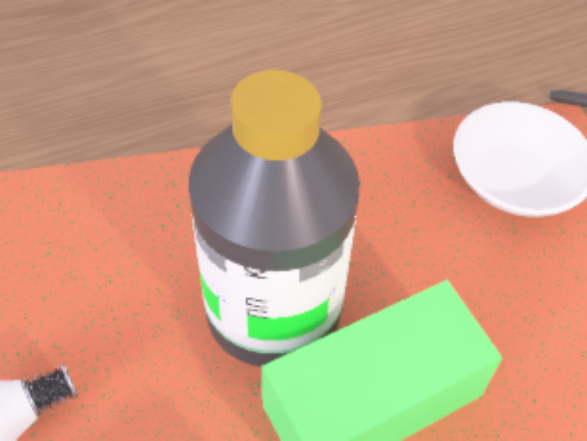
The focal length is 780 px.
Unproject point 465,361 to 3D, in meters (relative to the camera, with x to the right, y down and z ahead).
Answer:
(0.072, 0.059, 0.318)

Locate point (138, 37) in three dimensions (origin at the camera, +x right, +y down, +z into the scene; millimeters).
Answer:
(-92, -110, 487)

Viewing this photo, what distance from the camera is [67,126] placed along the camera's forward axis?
443 mm

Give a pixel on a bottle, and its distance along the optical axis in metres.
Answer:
(273, 220), 0.277 metres

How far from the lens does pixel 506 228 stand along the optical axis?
409 millimetres

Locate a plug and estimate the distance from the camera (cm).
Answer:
(578, 98), 45.9 cm

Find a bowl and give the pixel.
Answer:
[525, 159]

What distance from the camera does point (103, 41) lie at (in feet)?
1.586

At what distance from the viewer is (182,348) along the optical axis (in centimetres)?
36.5

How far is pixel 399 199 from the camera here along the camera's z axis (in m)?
0.419

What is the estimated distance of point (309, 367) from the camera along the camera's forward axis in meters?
0.316

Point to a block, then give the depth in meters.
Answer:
(376, 382), 0.313 meters

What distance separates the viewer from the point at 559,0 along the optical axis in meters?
0.527

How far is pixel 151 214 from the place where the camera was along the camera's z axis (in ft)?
1.341
